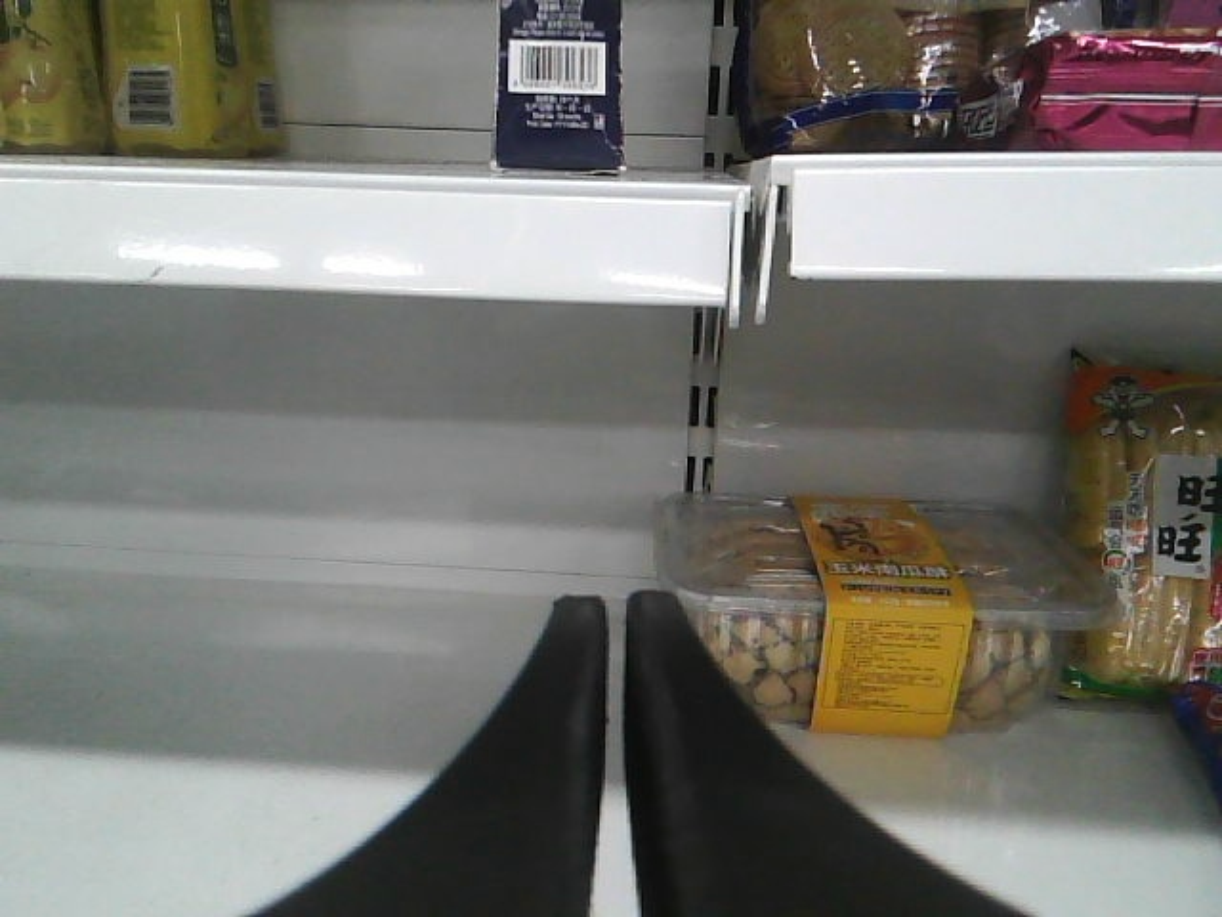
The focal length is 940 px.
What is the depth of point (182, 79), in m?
0.468
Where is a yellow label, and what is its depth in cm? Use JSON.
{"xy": [898, 629], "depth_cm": 47.7}
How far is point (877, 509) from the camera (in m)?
0.587
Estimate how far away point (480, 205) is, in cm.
25.3
